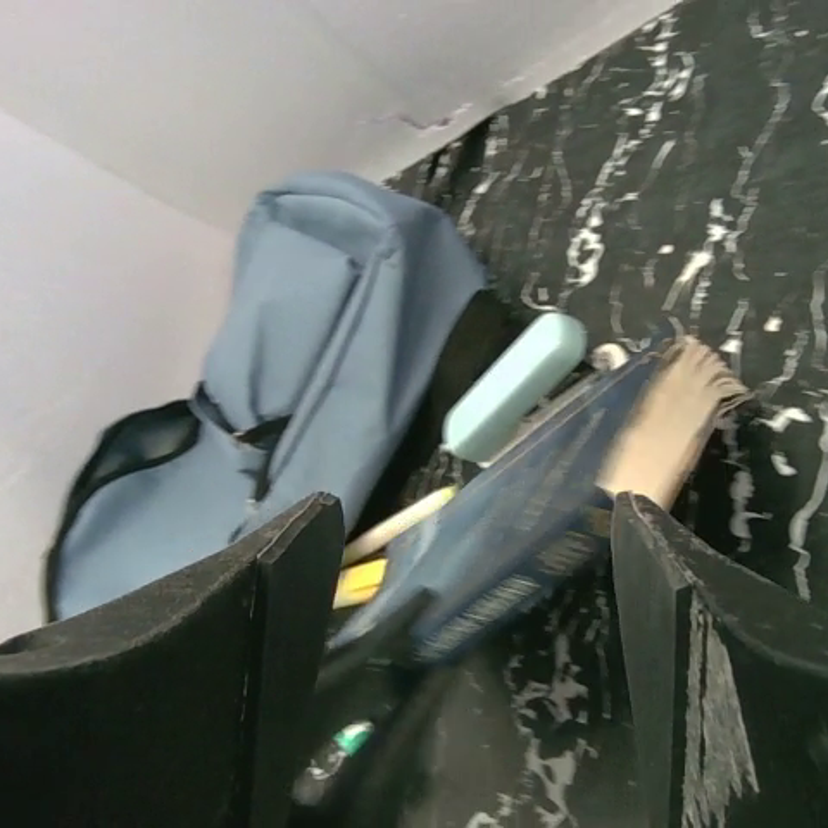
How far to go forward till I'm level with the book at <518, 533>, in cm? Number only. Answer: 3.4
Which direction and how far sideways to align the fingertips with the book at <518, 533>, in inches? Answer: 0.4 to the right
